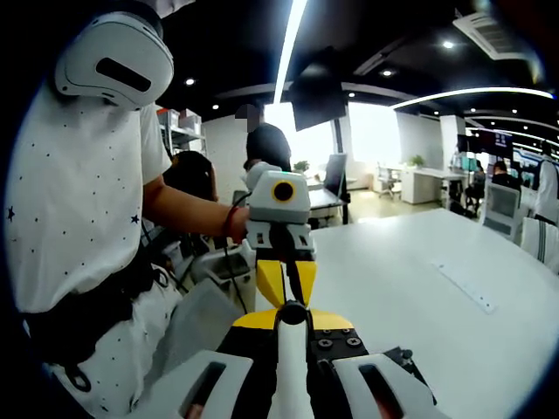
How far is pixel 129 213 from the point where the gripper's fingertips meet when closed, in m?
0.212

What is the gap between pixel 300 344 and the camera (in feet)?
1.072

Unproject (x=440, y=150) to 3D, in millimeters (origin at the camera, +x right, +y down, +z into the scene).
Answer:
(4850, -2271, 4106)

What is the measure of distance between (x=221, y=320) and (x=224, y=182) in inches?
175.82

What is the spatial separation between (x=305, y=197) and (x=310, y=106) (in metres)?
0.956

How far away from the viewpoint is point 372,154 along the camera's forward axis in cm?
446.8

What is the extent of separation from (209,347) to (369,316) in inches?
13.91

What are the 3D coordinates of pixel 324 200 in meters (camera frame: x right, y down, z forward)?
(0.196, -0.116, 0.995)

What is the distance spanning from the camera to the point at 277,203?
0.223m

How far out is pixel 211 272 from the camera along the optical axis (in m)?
1.129

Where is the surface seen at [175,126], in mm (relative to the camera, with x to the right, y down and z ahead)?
(-1472, -1249, 1858)

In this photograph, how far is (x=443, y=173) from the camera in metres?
2.800

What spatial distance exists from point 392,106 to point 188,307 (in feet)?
20.141

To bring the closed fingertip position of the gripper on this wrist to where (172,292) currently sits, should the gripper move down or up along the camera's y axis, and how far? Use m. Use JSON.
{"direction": "down", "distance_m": 0.066}

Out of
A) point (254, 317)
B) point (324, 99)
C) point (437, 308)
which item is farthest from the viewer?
point (324, 99)

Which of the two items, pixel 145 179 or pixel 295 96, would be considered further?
pixel 295 96

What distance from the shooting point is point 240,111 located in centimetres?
393.5

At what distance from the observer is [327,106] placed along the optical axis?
76.7 centimetres

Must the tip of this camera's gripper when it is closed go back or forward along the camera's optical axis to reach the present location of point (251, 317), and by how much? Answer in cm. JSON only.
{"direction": "back", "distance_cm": 3.6}

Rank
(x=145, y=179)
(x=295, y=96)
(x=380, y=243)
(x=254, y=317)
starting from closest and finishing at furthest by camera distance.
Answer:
(x=254, y=317) → (x=145, y=179) → (x=380, y=243) → (x=295, y=96)

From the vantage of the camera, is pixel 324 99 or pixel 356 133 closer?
pixel 324 99

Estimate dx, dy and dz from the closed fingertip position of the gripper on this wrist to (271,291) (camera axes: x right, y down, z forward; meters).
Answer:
(-0.018, -0.007, 0.014)

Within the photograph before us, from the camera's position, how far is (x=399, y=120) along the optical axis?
4141mm

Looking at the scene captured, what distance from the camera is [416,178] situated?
3192 mm

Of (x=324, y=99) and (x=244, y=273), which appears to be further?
(x=244, y=273)

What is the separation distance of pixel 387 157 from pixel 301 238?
5385 millimetres

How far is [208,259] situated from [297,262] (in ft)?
3.702
